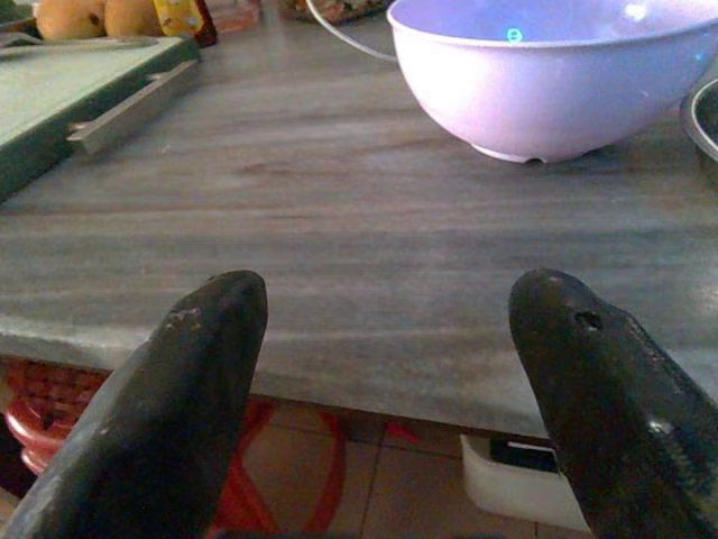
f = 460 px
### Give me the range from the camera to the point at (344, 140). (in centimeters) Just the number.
24.7

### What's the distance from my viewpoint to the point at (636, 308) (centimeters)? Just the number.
14.4

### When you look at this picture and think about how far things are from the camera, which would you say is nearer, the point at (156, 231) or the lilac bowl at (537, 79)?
lilac bowl at (537, 79)

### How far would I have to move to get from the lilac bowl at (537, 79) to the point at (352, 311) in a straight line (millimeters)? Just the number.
101

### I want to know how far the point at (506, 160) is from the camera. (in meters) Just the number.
0.211

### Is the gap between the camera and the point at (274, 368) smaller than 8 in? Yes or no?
Yes.

